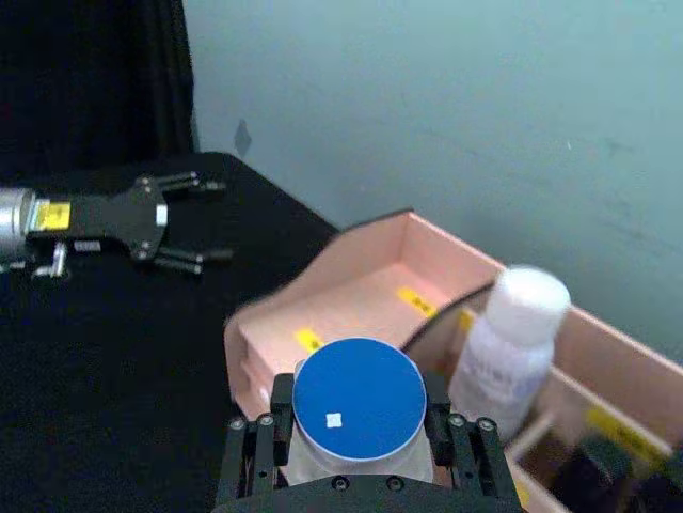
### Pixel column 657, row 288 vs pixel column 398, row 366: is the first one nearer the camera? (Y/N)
N

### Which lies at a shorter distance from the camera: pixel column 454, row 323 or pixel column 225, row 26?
pixel column 454, row 323

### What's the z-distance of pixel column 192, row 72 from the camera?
89 centimeters

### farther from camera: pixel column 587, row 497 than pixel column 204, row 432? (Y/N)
N

